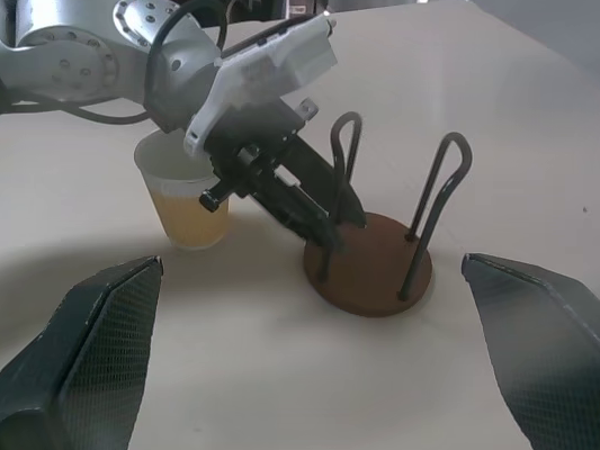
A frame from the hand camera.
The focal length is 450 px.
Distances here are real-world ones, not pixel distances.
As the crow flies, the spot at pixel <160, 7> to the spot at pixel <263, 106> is 9.9 centimetres.
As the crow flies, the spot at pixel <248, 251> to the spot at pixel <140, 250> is 8.8 centimetres.
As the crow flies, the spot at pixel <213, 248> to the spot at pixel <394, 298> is 14.8 centimetres.
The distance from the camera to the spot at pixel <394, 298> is 33.7 centimetres.
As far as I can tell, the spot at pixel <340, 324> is 32.3 centimetres from the camera.
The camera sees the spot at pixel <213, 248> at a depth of 36.1 centimetres.
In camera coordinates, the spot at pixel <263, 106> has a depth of 24.2 centimetres.
